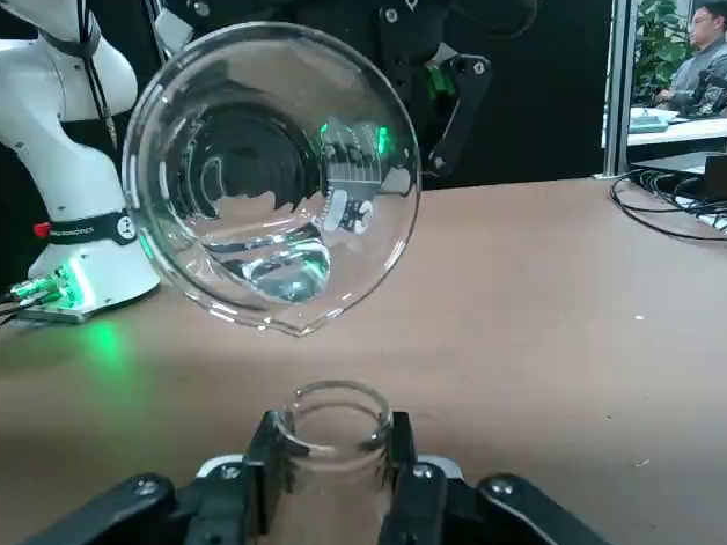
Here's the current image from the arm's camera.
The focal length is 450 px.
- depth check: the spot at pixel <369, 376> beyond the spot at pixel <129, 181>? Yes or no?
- yes
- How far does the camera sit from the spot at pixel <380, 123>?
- 255 mm
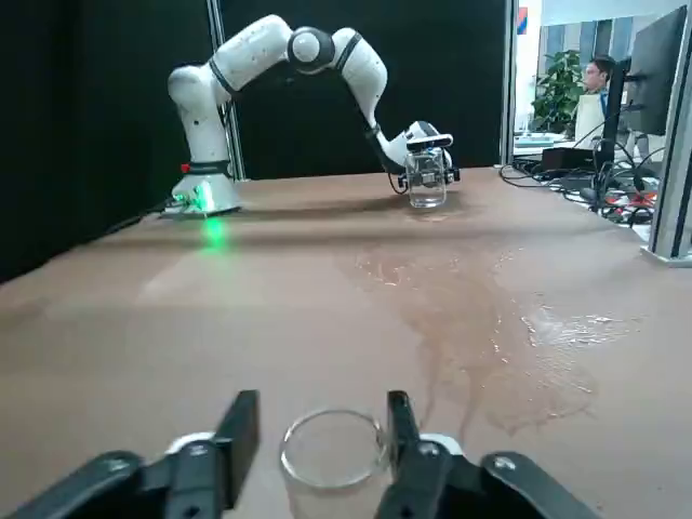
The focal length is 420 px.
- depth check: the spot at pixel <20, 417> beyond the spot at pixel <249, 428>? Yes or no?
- yes
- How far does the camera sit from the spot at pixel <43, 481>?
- 313 mm
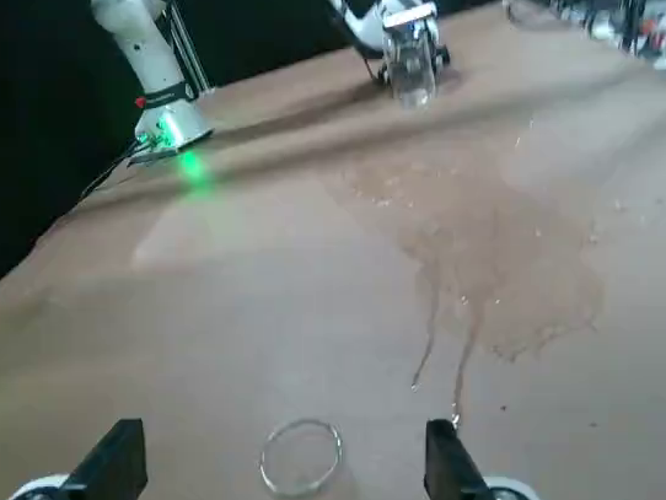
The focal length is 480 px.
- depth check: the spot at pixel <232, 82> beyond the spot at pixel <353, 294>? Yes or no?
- yes
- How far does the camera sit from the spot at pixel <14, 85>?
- 993 mm
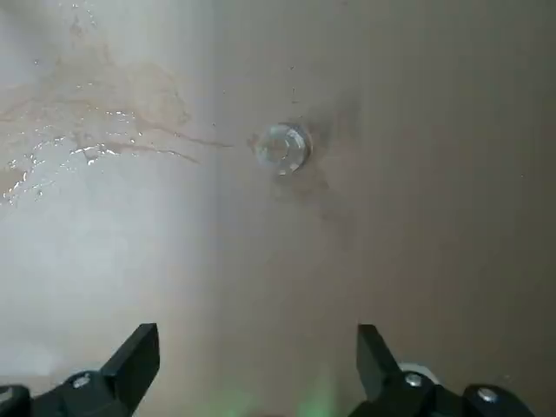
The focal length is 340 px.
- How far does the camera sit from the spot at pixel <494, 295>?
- 606 mm
